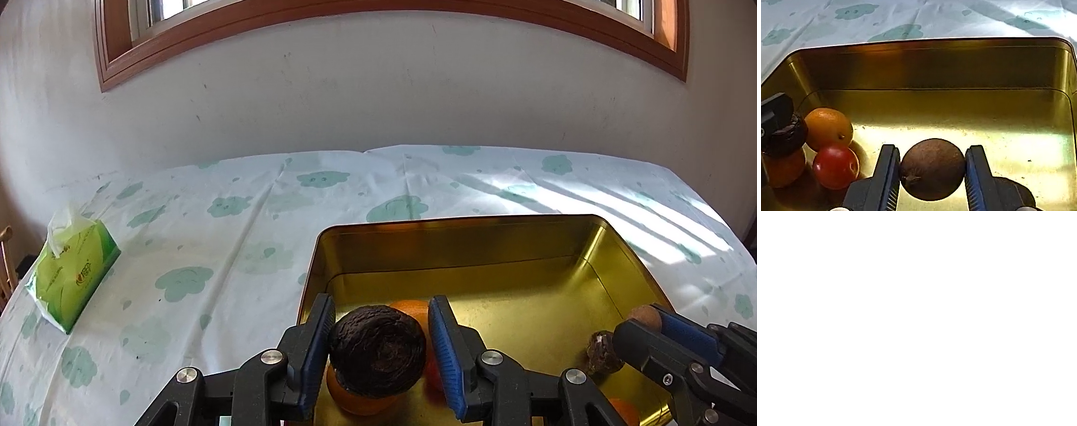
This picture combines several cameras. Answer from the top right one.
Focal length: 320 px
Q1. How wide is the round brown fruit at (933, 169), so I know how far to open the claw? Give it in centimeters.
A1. About 2.4 centimeters across.

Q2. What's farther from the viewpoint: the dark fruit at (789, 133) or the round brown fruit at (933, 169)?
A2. Farther: the dark fruit

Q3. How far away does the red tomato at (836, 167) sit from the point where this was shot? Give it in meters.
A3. 0.189 meters, roughly.

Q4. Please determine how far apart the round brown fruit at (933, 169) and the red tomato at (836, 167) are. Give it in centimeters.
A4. Roughly 10.3 centimeters.

